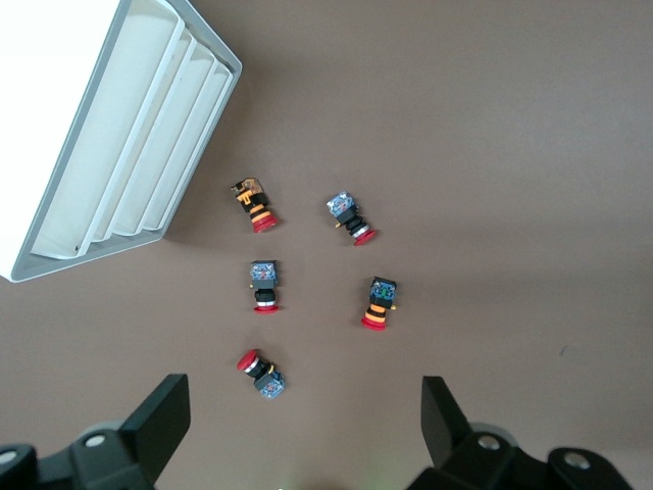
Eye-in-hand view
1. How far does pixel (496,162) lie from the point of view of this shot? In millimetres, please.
575
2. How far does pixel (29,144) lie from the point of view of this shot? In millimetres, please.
309
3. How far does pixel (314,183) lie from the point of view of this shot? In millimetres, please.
589
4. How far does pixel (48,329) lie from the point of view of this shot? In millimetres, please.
644
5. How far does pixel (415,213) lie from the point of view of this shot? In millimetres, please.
591
